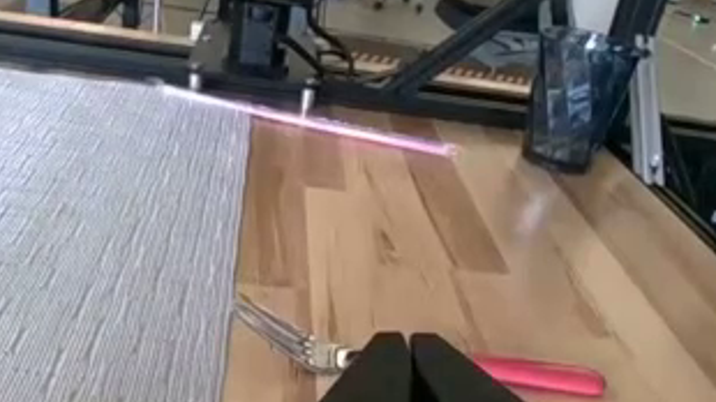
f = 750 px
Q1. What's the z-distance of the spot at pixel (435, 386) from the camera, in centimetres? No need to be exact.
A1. 9 centimetres

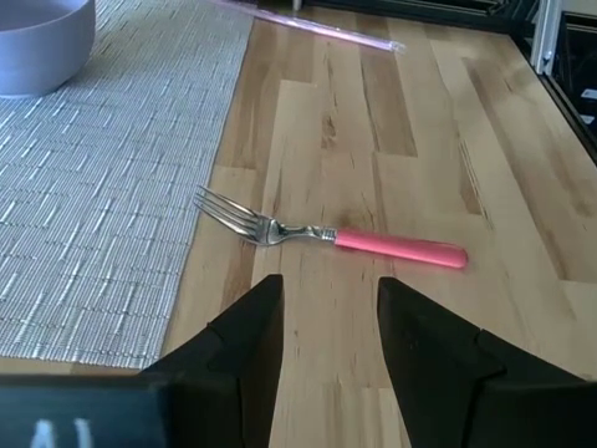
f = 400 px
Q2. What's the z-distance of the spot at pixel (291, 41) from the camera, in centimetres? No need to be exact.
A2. 49 centimetres

